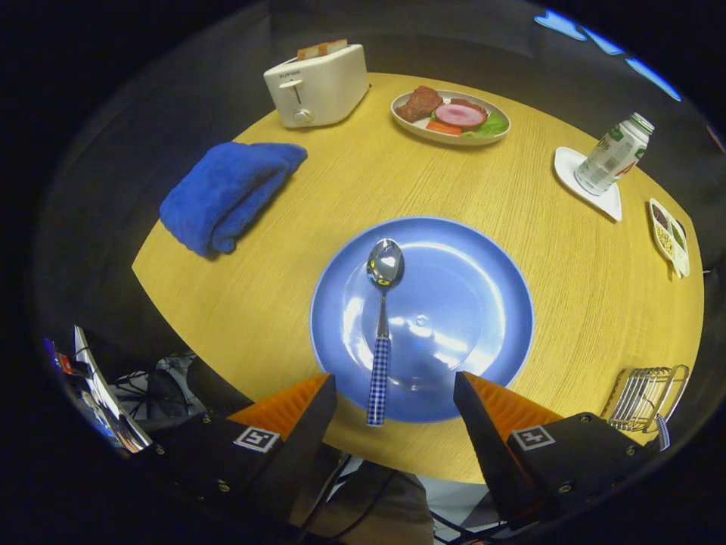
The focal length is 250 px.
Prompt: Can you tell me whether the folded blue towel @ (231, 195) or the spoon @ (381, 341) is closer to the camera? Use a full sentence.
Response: Measured from the camera, the closer of the folded blue towel @ (231, 195) and the spoon @ (381, 341) is the spoon.

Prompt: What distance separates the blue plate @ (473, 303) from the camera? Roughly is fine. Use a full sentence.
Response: The blue plate @ (473, 303) appears at a camera distance of 22 centimeters.

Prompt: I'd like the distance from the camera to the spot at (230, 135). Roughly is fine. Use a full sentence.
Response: Measured from the camera, the spot at (230, 135) is 58 centimeters away.

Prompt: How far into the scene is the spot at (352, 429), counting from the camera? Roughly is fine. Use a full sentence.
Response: The depth of the spot at (352, 429) is 20 centimeters.

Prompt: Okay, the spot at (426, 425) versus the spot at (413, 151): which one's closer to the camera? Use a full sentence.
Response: In the comparison between the spot at (426, 425) and the spot at (413, 151), the closer to the camera is the spot at (426, 425).

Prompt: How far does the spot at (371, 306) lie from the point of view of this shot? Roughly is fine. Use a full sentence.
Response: In this image, the depth of the spot at (371, 306) is roughly 23 centimeters.

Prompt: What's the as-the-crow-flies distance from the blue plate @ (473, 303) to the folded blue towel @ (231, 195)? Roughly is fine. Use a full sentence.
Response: In the real scene, the blue plate @ (473, 303) and the folded blue towel @ (231, 195) are separated by 30 centimeters, point to point.

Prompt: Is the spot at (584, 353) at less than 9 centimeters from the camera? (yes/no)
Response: No.

